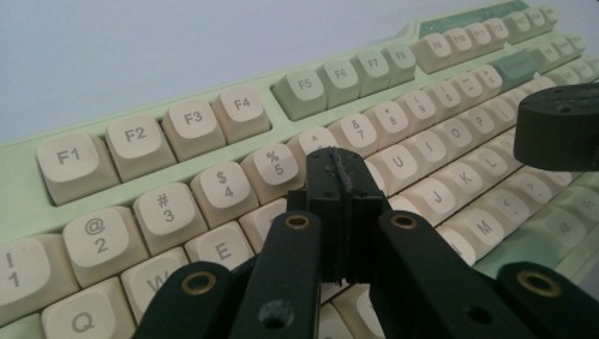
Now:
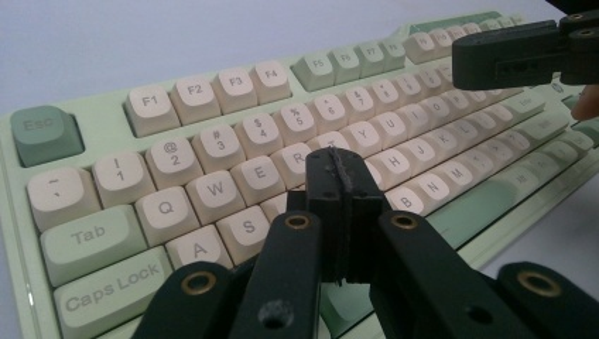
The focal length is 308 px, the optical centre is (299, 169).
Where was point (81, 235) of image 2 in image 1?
out of view
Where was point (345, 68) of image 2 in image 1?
[340, 88]
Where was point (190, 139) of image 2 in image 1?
[129, 203]
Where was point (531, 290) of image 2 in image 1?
on the gripper
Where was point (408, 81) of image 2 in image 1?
[420, 100]
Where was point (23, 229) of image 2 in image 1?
out of view
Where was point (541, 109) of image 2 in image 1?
hidden
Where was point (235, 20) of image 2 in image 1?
[209, 19]
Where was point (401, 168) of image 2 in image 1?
hidden
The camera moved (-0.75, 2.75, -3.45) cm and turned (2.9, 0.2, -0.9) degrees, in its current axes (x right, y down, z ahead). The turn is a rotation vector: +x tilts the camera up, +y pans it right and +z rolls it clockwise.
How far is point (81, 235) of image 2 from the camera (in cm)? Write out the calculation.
Match in image 1: out of view, so can't triangulate
Depth by eye ≈ 9.6 cm
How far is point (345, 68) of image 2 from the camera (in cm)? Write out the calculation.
Match in image 1: (340, 88)
Lens distortion: small
With the camera's turn undone = (340, 88) rotated by (-2.9, -0.2, 0.9) degrees = (340, 105)
Disparity in y = 105 - 68 = 37 px
Pixels from centre = 105 - 169 = -64 px
Depth = (focal length * move down - pixels from centre * move ahead) / disparity = (308 * 2.75 - (-64) * (-3.45)) / 37 = (847 - 220.8) / 37 = 626.2 / 37 = 16.9 cm
